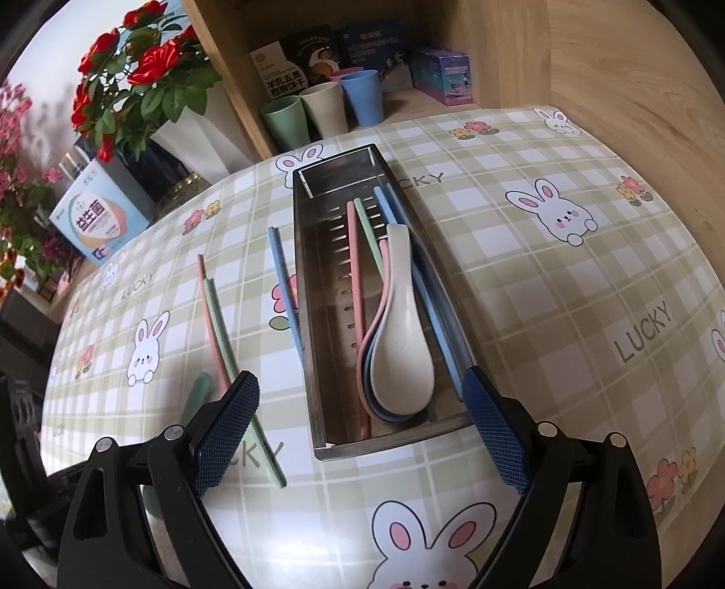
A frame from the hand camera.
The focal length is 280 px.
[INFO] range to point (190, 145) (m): 0.341
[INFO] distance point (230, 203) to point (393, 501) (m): 0.407
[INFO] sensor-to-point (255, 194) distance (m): 0.356
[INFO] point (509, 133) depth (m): 0.307
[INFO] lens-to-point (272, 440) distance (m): 0.172
